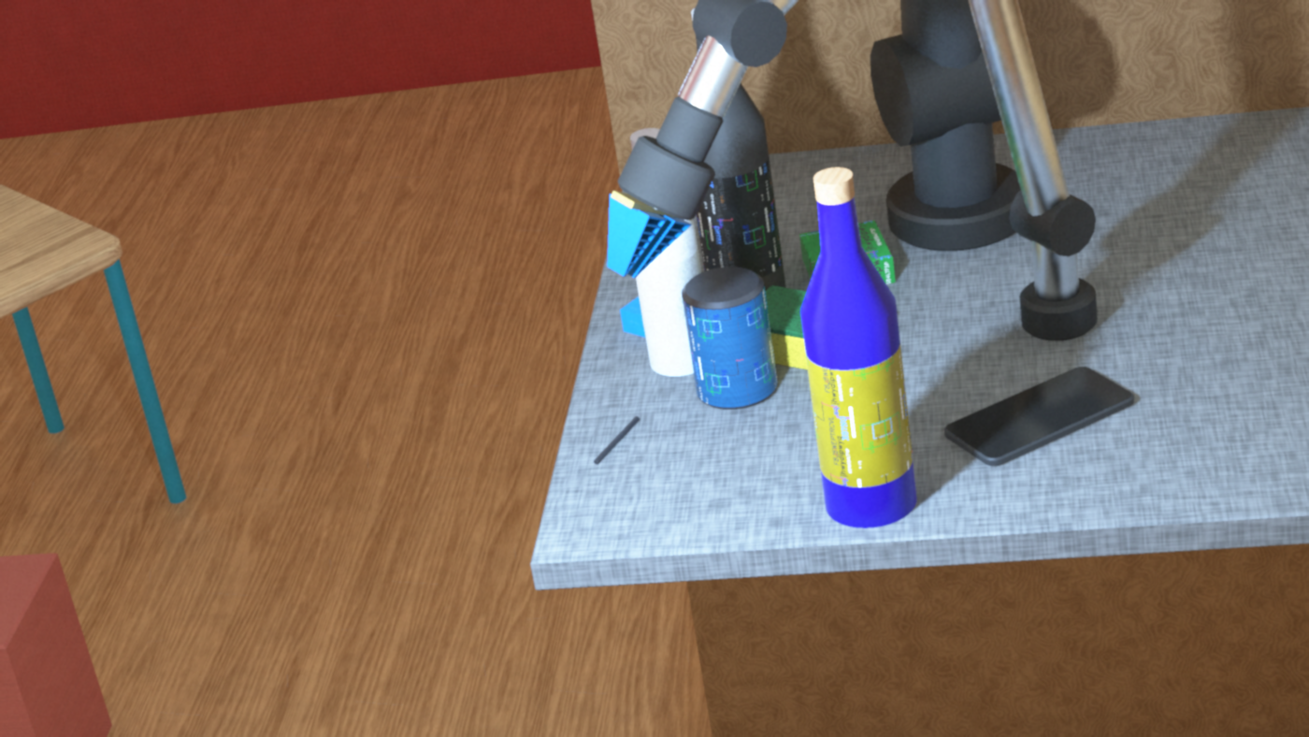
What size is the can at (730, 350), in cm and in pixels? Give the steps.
Real size ≈ 12.7 cm
Edges: (719, 267), (739, 408)
Size in pixels = √((739 − 719)² + (408 − 267)²) = 142 px
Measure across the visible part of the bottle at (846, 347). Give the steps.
Real size ≈ 7.4 cm
Edges: (806, 352), (899, 342)
Size in pixels = √((899 − 806)² + (352 − 342)²) = 94 px
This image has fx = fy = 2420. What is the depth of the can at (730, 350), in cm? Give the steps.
Depth = focal length × real size / size in pixels = 2420 × 12.7 / 142 = 216.4 cm
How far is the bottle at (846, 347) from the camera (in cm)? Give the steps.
Depth = focal length × real size / size in pixels = 2420 × 7.4 / 94 = 190.5 cm
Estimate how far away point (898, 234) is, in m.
2.402
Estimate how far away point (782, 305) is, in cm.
224.3
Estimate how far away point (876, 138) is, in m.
2.606
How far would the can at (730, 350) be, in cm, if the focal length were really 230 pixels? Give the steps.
Depth = focal length × real size / size in pixels = 230 × 12.7 / 142 = 20.6 cm
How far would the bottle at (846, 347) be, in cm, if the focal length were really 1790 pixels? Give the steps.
Depth = focal length × real size / size in pixels = 1790 × 7.4 / 94 = 140.9 cm
